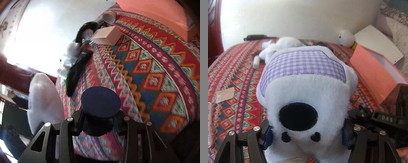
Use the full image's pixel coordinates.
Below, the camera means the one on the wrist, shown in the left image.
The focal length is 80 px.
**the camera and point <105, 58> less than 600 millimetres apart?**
yes

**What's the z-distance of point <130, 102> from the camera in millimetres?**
Somewhere near 129 millimetres.

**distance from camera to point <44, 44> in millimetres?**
626 millimetres.

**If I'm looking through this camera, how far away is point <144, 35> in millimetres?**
The depth is 142 millimetres.

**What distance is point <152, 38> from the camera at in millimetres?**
I'd estimate 124 millimetres.

